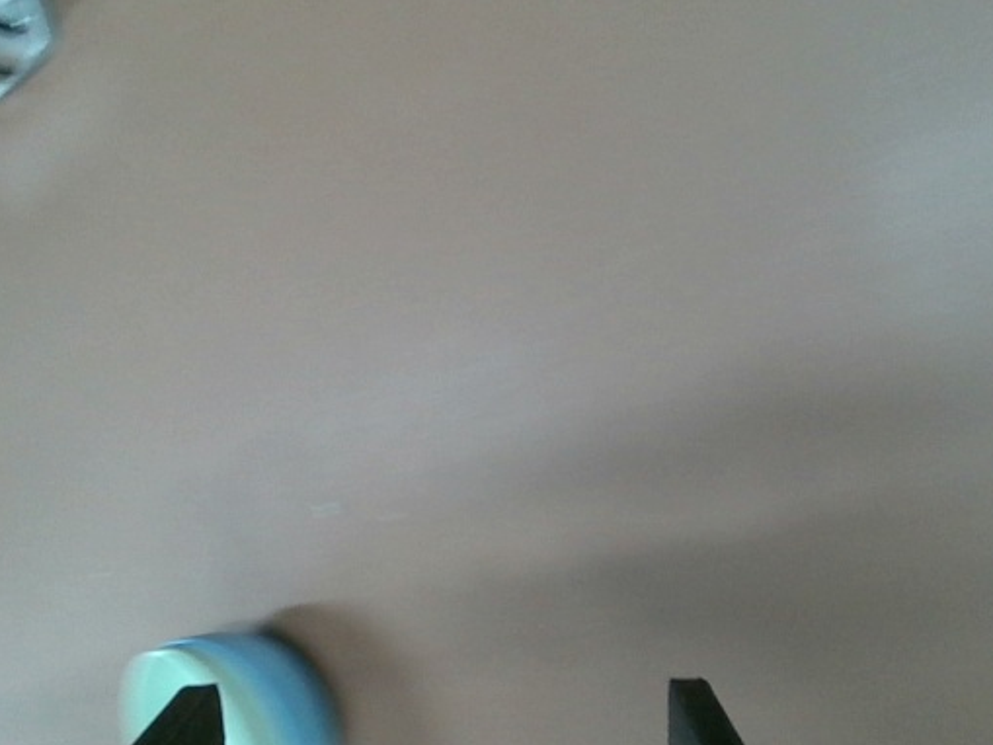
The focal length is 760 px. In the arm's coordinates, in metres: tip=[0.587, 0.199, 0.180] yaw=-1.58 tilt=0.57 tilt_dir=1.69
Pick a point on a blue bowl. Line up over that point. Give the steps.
Blue bowl: pixel (281, 740)
Spot straight below the gripper: (697, 495)
Gap right in the picture ≈ -0.202 m
Gap up in the picture ≈ -0.152 m
Picture right, in the arm's axes = (cos(yaw), sin(yaw)) = (cos(-1.58), sin(-1.58)) = (-0.009, -1.000)
Picture up, in the arm's axes = (-sin(yaw), cos(yaw)) = (1.000, -0.009)
Move = gap right × picture right + gap up × picture up = -0.202 × (-0.009, -1.000) + (-0.152) × (1.000, -0.009) = (-0.150, 0.203) m
New position = tip + move = (0.587, 0.199) + (-0.150, 0.203) = (0.437, 0.402) m
Length of the move = √((-0.150)² + 0.203²) = 0.252 m
Lined up before the move (within 0.02 m)? 0.252 ≥ 0.02, so no
